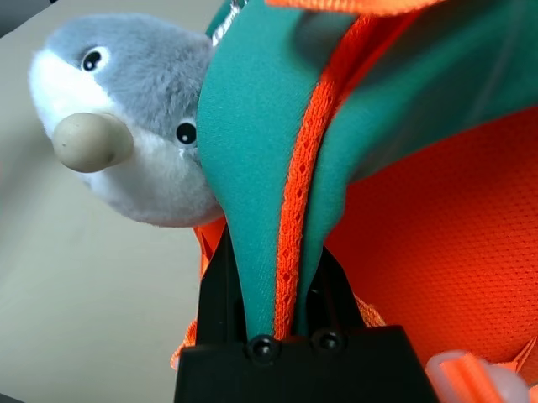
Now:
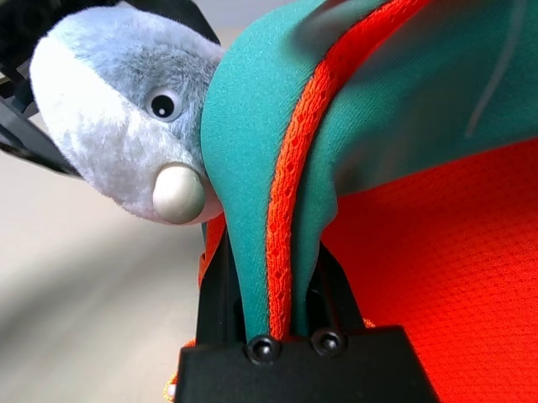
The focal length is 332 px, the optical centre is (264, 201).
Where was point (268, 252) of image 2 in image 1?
moved
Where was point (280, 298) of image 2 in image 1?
moved
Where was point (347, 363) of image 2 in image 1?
on the gripper
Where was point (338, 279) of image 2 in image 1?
on the gripper
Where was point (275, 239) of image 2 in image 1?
moved
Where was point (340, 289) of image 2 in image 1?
on the gripper
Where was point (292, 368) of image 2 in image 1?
on the gripper
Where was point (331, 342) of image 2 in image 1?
on the gripper
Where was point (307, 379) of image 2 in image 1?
on the gripper
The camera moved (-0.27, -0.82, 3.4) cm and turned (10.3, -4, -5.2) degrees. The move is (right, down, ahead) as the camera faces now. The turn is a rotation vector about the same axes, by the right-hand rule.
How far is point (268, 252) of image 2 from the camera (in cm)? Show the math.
Match in image 1: it moved, so can't triangulate
Estimated depth: about 7.7 cm
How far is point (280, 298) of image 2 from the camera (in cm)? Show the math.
Match in image 1: it moved, so can't triangulate
Estimated depth: about 7.9 cm
